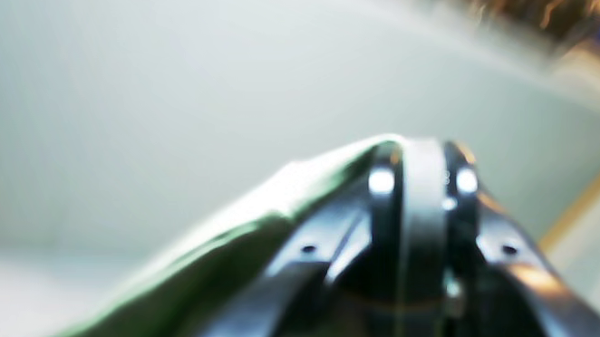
Work out whether point (536, 120) or point (98, 76) is the more distant one.
point (536, 120)
Work out whether point (262, 303) or point (68, 104) is the more distant one.
point (68, 104)
Work out whether point (135, 260) or point (295, 7) is the more distant one.
point (135, 260)
What depth would a depth sensor at the camera report for point (277, 319)? Answer in centimetres.
7.1
Calculate the distance from point (536, 120) to point (68, 104). Answer in centimetres.
52.4
Compute the norm of the vector from point (277, 319) to point (295, 7). Answer in centimetres.
45.0
Q: distance between point (98, 76) and point (135, 260)? Answer in centimetres.
24.1
